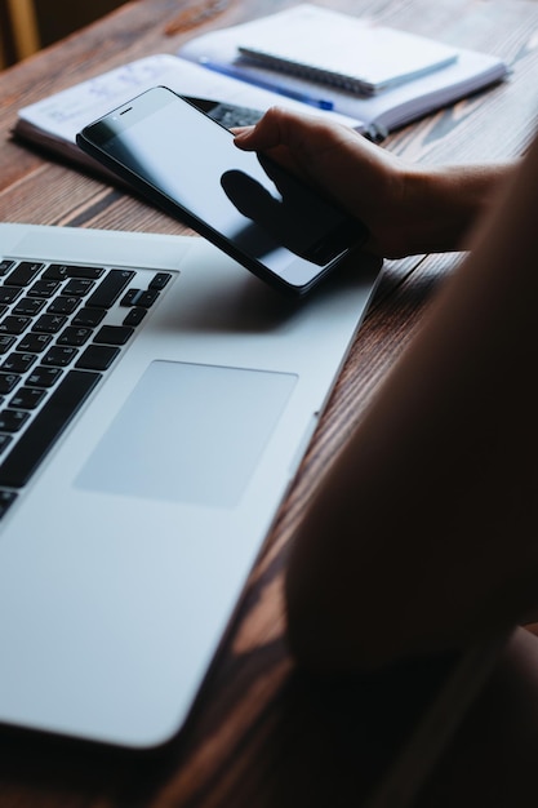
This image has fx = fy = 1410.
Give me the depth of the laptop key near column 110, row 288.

about 830 mm

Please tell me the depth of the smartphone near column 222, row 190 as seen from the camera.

about 839 mm

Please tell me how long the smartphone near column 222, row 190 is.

about 164 mm

